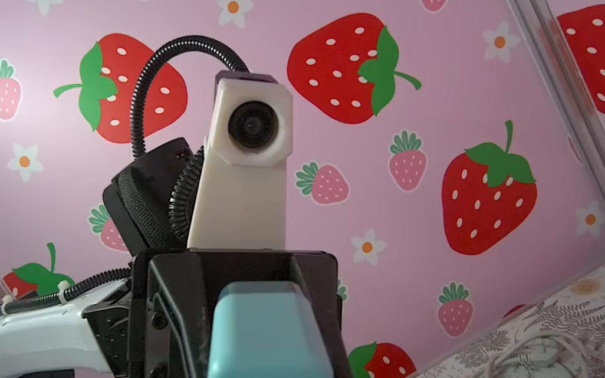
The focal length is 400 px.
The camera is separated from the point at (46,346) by three hundred eleven millimetres.
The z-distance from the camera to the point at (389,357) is seven hundred thirty-eight millimetres.
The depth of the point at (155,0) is six hundred sixty millimetres.
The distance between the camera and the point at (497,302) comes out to seven hundred forty-seven millimetres.
